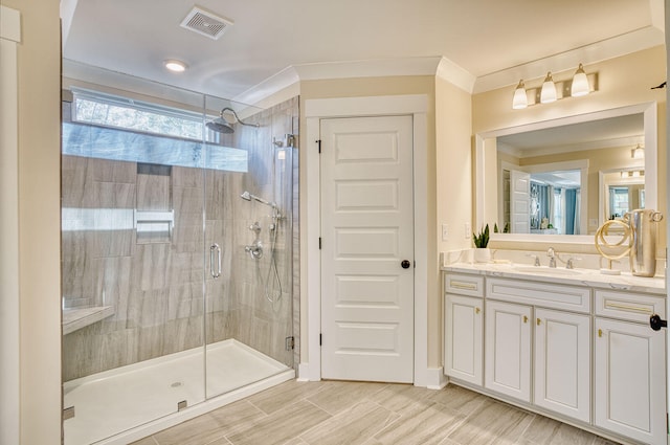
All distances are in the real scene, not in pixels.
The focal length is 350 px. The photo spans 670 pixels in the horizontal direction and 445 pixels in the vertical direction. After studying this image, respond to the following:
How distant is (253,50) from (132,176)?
143cm

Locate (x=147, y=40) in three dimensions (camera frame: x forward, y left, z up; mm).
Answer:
(2385, 1273, 1234)

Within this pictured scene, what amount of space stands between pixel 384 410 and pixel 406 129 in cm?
205

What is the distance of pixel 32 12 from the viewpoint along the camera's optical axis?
1384 mm

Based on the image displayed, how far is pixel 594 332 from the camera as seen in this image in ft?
6.79

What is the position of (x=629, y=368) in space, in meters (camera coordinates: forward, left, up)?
(1.94, -1.63, -0.80)

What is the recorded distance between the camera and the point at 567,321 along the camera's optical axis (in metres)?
2.17

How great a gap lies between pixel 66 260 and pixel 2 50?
1719 mm

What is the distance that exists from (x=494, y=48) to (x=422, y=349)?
2.27m

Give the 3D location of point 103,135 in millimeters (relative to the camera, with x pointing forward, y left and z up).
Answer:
(2676, 1763, 661)

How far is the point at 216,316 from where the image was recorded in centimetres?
332

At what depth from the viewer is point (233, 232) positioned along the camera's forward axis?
130 inches

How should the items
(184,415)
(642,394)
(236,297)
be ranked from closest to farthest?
(642,394), (184,415), (236,297)

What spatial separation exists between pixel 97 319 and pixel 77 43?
6.58 ft

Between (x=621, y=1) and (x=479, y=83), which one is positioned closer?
(x=621, y=1)

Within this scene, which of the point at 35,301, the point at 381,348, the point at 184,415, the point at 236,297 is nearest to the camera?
the point at 35,301

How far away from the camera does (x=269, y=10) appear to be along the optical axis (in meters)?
2.05

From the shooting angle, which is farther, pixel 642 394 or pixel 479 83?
pixel 479 83

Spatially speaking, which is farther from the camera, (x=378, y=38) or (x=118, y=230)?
(x=118, y=230)

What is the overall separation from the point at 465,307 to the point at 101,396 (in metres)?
2.75

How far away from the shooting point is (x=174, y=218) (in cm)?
314

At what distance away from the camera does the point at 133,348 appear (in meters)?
2.99

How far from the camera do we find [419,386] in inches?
107
